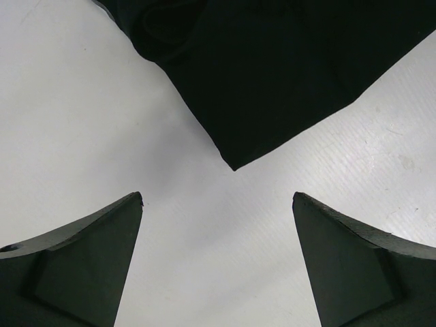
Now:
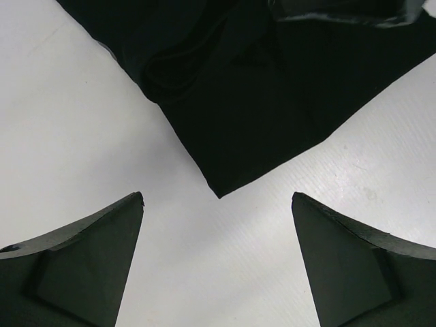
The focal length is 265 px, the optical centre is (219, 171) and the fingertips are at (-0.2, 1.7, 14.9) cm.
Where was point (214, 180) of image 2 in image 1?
[229, 151]
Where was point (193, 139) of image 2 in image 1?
[203, 105]
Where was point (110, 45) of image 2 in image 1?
[105, 3]
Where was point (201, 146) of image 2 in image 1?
[213, 113]
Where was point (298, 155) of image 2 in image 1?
[321, 121]
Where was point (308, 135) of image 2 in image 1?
[334, 98]
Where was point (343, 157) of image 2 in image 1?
[374, 120]
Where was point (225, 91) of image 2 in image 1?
[237, 47]
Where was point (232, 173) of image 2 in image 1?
[248, 142]
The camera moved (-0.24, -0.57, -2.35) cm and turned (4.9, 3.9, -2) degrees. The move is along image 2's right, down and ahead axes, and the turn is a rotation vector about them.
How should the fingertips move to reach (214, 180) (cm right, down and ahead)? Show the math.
Same point in image 1: (229, 151)
Lens distortion: small
Corrected for the turn = (229, 151) rotated by (-4.9, -3.9, 2) degrees = (211, 174)
Disparity in y = 174 - 180 = -6 px, too small to triangulate
Depth by eye ≈ 23.4 cm
Right of the camera = (x - centre x) × depth / focal length = (214 - 219) × 23.4 / 265 = -0.4 cm
Down from the camera = (y - centre y) × depth / focal length = (180 - 171) × 23.4 / 265 = 0.8 cm
From the fingertips = (right, down, depth) - fingertips = (-0.4, 0.8, 23.4) - (-0.2, 1.7, 14.9) = (-0.2, -0.9, 8.5) cm
Between the fingers? no
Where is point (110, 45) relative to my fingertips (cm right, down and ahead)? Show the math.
Same point in image 1: (105, 3)
Lens distortion: too large to triangulate
Depth by eye ≈ 23.2 cm
Right of the camera ≈ -9.8 cm
Down from the camera ≈ -11.2 cm
From the fingertips = (right, down, depth) - fingertips = (-9.8, -11.2, 23.2) - (-0.2, 1.7, 14.9) = (-9.6, -12.9, 8.3) cm
Between the fingers? no
